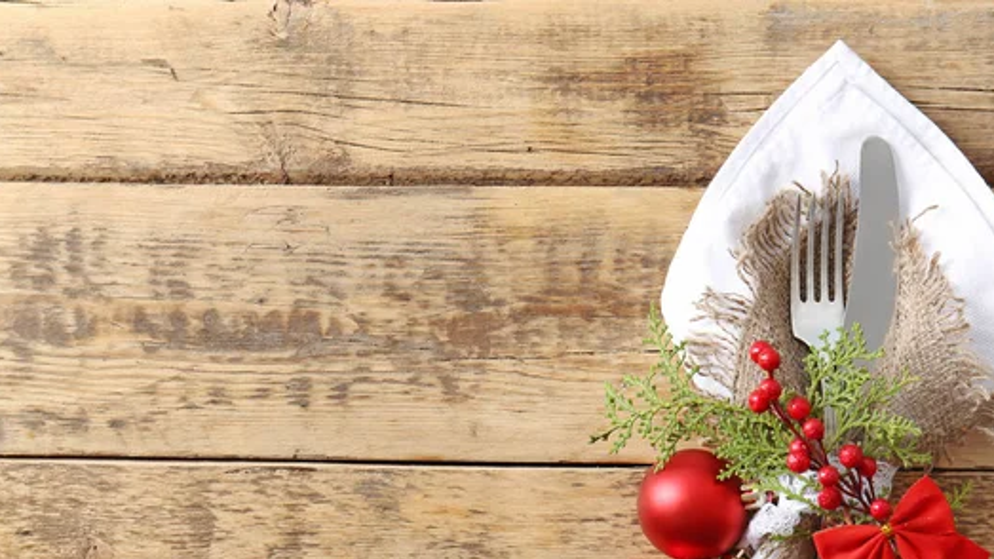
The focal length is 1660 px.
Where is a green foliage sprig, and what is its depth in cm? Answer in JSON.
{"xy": [744, 428], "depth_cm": 63.7}
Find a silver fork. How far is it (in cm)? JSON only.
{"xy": [812, 331], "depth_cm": 65.0}
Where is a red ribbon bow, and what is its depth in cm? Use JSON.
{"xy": [913, 548], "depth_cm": 60.8}
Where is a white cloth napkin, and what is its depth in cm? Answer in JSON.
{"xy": [924, 183], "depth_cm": 66.7}
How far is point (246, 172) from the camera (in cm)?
70.1
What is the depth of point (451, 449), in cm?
69.2
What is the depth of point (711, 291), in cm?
66.4
